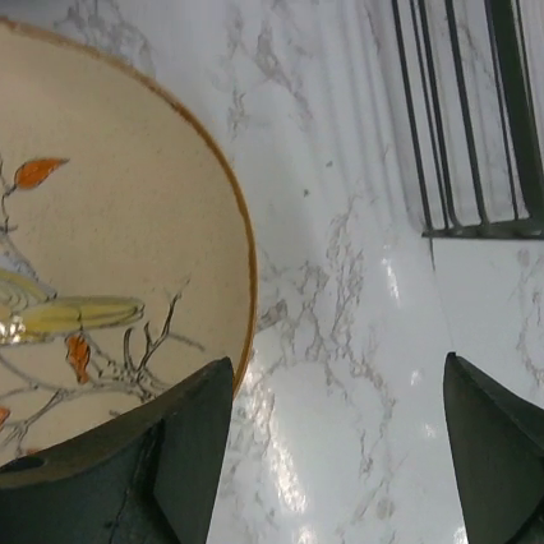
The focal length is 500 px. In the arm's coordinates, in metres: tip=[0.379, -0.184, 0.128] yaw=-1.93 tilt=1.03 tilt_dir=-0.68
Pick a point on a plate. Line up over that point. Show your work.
Plate: at (92, 275)
Where the gripper would land: (249, 361)
Error right in the image ≈ -0.066 m
Error up in the image ≈ 0.038 m
Image right, in the arm's axes = (cos(yaw), sin(yaw)) = (cos(-1.93), sin(-1.93)) = (-0.352, -0.936)
Image up, in the arm's axes = (-sin(yaw), cos(yaw)) = (0.936, -0.352)
Move = error right × image right + error up × image up = -0.066 × (-0.352, -0.936) + 0.038 × (0.936, -0.352) = (0.059, 0.048) m
New position = tip + move = (0.379, -0.184) + (0.059, 0.048) = (0.438, -0.136) m
Distance to move = √(0.059² + 0.048²) = 0.076 m
Lined up before the move (within 0.02 m)? 0.076 ≥ 0.02, so no
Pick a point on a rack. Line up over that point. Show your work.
Rack: at (534, 147)
Where the gripper would land: (249, 361)
Error right in the image ≈ 0.088 m
Error up in the image ≈ 0.084 m
Image right, in the arm's axes = (cos(yaw), sin(yaw)) = (cos(-1.93), sin(-1.93)) = (-0.352, -0.936)
Image up, in the arm's axes = (-sin(yaw), cos(yaw)) = (0.936, -0.352)
Move = error right × image right + error up × image up = 0.088 × (-0.352, -0.936) + 0.084 × (0.936, -0.352) = (0.048, -0.112) m
New position = tip + move = (0.379, -0.184) + (0.048, -0.112) = (0.427, -0.296) m
Distance to move = √(0.048² + (-0.112)²) = 0.122 m
Lined up before the move (within 0.02 m)? 0.122 ≥ 0.02, so no
